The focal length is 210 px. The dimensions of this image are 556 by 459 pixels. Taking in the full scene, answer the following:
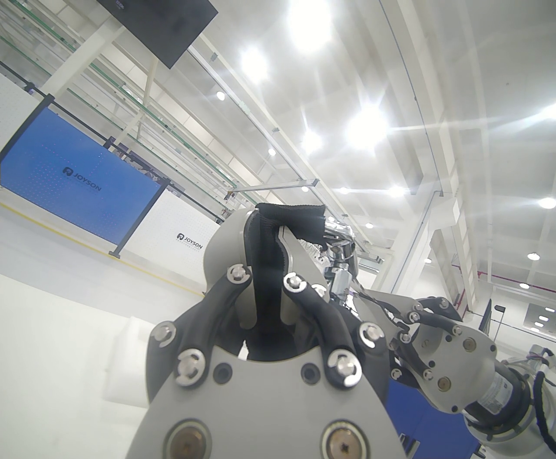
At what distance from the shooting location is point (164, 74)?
476.1cm

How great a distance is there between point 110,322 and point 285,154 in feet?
15.62

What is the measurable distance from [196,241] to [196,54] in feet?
10.55

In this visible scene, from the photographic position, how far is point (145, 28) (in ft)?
7.30

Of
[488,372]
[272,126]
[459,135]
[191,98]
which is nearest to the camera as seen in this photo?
[488,372]

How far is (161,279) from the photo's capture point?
285.1 cm

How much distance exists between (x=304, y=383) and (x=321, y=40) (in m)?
4.31

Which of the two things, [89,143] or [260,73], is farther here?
[260,73]

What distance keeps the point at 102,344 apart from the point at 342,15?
423.3 centimetres

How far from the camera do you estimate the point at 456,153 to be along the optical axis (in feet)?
11.91

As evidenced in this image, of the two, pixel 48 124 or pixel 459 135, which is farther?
pixel 459 135

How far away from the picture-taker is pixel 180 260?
302.8 cm

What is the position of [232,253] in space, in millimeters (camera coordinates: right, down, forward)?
(-20, 13, 112)

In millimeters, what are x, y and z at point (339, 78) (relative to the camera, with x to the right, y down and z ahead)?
(1193, -2569, 3443)

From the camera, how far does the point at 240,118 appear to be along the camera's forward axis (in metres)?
4.99

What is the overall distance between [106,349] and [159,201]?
2724 mm

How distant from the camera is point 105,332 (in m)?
0.38

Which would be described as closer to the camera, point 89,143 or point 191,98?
point 89,143

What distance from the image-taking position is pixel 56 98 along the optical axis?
2194mm

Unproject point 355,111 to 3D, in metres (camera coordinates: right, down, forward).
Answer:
(1.579, -2.196, 3.778)

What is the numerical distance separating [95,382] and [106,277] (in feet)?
7.30

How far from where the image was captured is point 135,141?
18.466 ft

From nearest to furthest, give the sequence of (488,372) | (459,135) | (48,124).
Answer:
(488,372), (48,124), (459,135)
